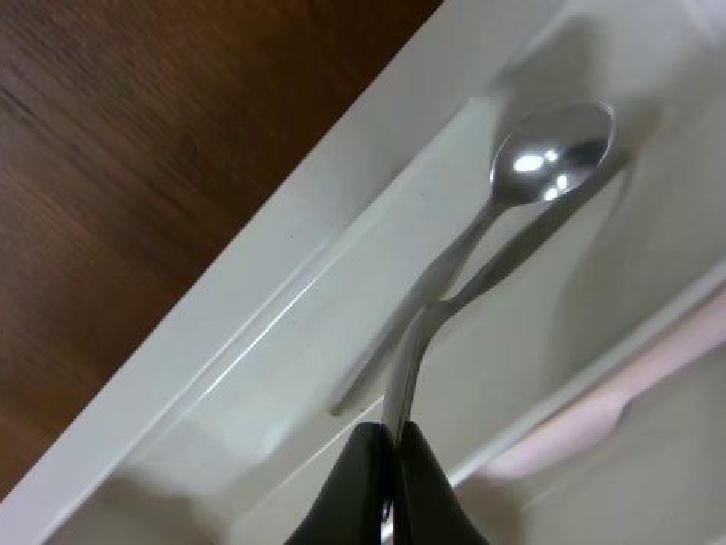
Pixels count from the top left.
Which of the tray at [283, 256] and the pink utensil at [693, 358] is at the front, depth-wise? the tray
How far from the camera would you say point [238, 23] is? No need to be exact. 149 millimetres
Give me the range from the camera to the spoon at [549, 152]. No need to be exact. 150 millimetres
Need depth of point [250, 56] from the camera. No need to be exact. 152 millimetres
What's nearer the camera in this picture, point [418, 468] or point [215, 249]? point [418, 468]
